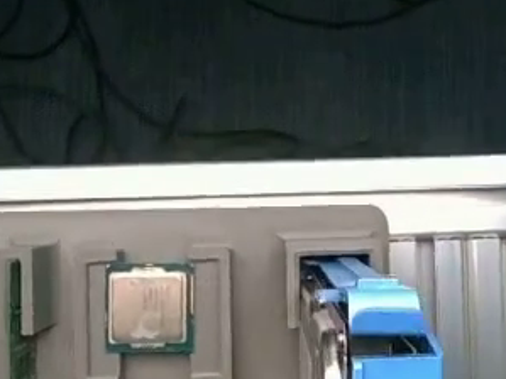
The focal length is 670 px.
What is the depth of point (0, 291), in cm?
25.8
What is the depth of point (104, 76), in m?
1.090
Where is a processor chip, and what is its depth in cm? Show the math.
Position in the image: (149, 310)
Opposite edges: (107, 308), (190, 308)
Size in pixels = 190 - 107 = 83 px
Actual size ≈ 3.2 cm
Depth = focal length × actual size / size in pixels = 670 × 3.2 / 83 = 25.8 cm
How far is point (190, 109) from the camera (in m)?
1.097
